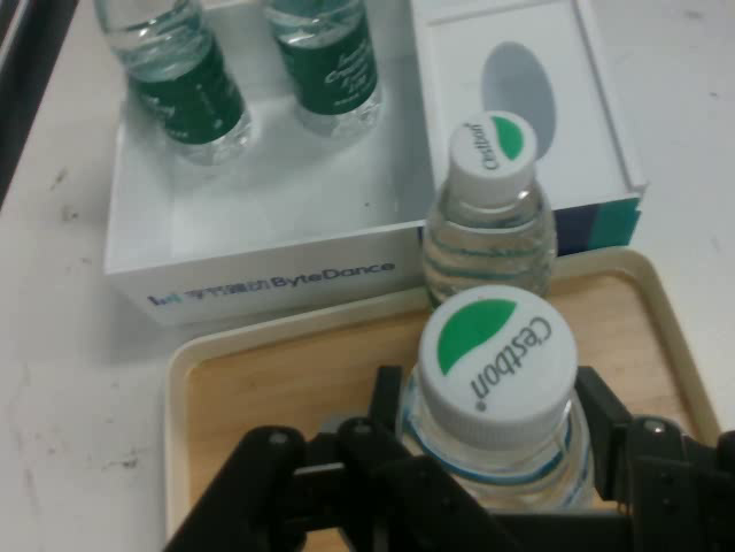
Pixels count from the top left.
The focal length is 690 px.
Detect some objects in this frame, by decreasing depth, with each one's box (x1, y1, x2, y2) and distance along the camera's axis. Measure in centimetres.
- white cardboard box: [106, 0, 642, 324], 47.9 cm
- wooden tray: [165, 248, 720, 535], 42.8 cm

